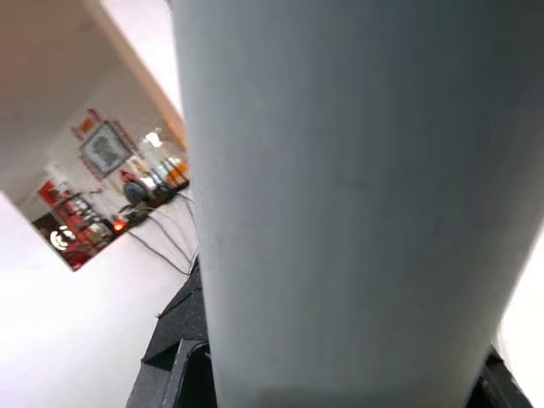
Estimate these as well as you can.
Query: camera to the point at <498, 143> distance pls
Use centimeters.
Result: 4.4cm
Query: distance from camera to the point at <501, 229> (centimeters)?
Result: 4.9cm
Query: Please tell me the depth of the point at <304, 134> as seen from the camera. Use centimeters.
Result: 4.3cm
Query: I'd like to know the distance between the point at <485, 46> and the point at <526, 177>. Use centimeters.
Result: 1.9cm
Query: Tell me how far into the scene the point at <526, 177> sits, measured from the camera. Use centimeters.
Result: 4.6cm
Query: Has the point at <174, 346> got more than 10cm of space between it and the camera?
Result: No
